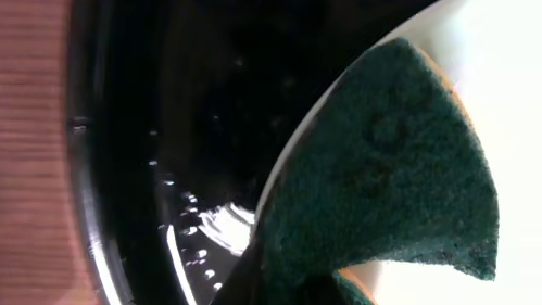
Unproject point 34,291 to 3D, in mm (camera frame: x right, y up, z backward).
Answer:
(-85, -50, -129)

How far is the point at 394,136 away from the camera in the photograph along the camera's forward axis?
9.1cm

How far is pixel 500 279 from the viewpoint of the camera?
121 mm

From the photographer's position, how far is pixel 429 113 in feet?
0.301

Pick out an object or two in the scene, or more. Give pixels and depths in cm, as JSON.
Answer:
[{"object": "green sponge", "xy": [386, 177], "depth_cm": 9.2}]

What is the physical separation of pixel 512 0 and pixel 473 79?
23 mm

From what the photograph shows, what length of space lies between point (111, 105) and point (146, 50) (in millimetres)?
18

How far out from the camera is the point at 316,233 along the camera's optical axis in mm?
86

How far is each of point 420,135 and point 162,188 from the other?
0.076 m

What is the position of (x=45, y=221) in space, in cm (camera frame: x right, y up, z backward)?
(-7.6, -2.3, -11.9)

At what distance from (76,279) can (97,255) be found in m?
0.033

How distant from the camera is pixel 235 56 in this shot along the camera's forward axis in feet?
0.318

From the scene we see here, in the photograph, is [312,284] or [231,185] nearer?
[312,284]

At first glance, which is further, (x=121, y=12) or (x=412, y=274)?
(x=412, y=274)

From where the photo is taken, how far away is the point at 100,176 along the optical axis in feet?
0.324

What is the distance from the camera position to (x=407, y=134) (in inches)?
3.59

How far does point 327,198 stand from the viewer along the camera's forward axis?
0.088 m

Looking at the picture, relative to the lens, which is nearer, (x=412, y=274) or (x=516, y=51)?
(x=516, y=51)
